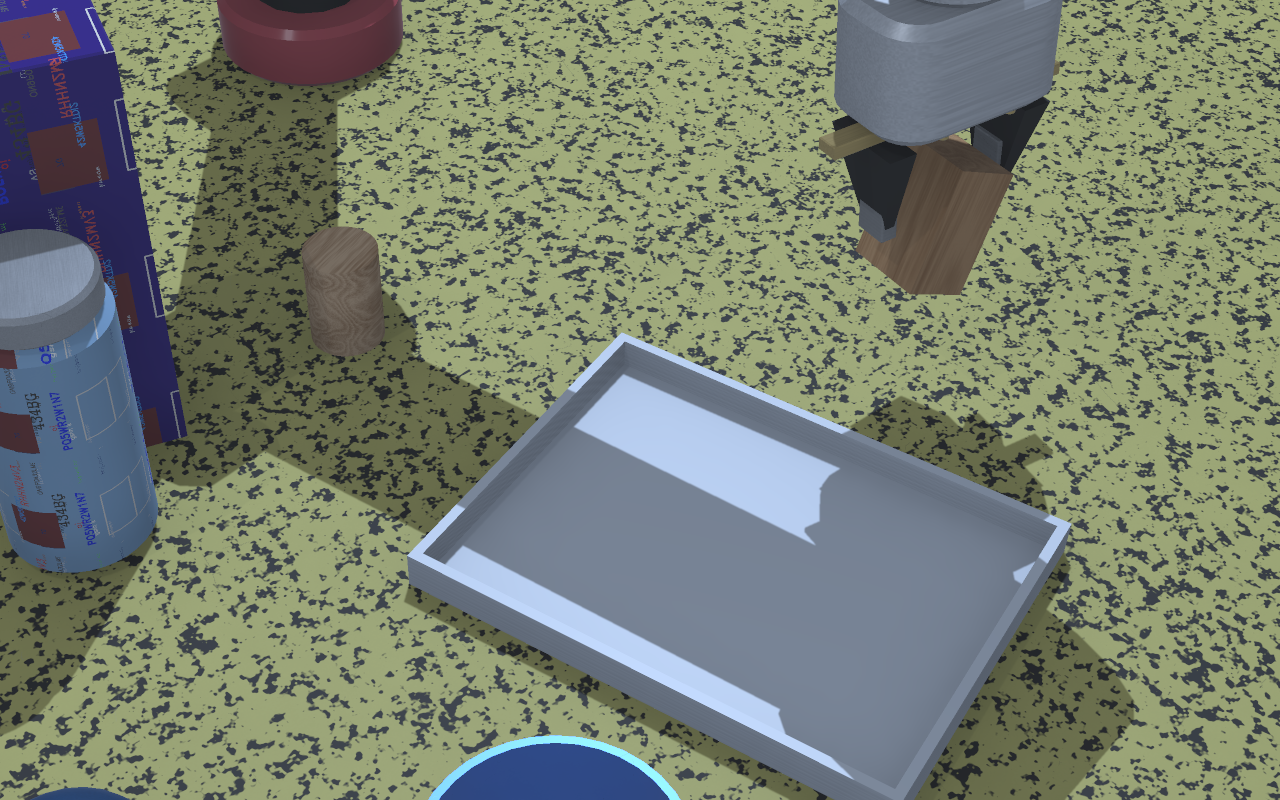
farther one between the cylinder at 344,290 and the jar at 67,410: the cylinder
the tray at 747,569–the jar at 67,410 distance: 0.27 m
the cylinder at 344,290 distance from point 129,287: 0.11 m
